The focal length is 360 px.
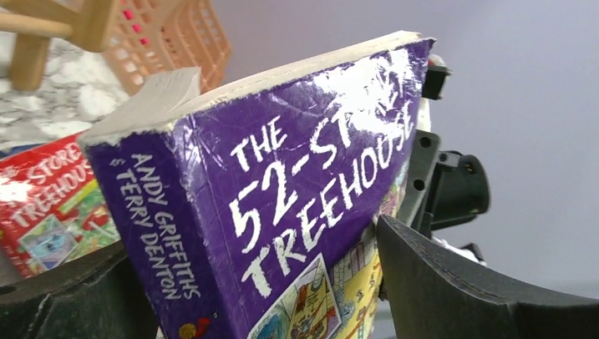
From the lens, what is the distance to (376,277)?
0.156m

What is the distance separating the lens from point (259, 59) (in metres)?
0.849

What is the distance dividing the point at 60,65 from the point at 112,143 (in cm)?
47.2

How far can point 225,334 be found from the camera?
3.38 inches

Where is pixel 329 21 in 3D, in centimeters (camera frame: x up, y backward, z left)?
(33.0, -81.0, -6.7)

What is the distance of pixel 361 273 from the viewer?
0.469 feet

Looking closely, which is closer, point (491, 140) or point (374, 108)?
point (374, 108)

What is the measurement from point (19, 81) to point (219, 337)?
1.344 feet

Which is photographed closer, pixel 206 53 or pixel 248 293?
pixel 248 293

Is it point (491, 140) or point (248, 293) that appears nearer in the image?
point (248, 293)

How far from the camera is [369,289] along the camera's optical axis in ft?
0.499

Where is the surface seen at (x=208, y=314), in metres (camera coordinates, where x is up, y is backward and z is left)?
(-0.034, -0.083, 0.021)

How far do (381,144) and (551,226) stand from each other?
31.24 inches

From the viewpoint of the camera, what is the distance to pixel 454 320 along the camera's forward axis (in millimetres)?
74

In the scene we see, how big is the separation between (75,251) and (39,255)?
34 mm

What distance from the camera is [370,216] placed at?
0.140 m

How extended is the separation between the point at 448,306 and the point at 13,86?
454mm

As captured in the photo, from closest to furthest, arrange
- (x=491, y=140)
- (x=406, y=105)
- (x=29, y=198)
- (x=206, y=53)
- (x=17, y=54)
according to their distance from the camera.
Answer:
(x=406, y=105), (x=29, y=198), (x=17, y=54), (x=206, y=53), (x=491, y=140)

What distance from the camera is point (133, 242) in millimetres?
74

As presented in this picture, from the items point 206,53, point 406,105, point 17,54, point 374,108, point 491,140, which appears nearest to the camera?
point 374,108

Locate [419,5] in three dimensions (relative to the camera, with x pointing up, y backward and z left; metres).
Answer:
(0.345, -0.767, -0.253)

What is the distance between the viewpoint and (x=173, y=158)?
6.6cm
